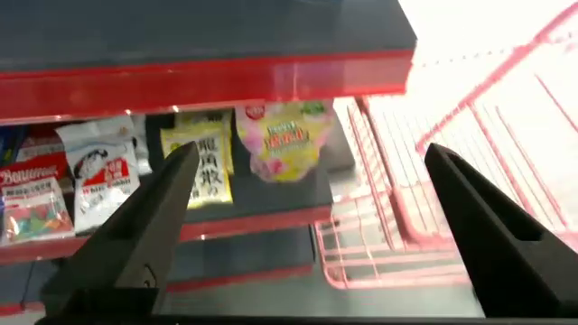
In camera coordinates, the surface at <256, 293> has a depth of 1053 millimeters.
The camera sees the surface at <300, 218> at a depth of 628 millimeters.
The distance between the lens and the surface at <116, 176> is 603 millimeters.
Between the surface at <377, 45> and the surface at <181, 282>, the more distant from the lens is the surface at <181, 282>.
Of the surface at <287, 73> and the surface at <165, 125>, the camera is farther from the surface at <165, 125>.
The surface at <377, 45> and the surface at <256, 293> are 998 millimeters apart.
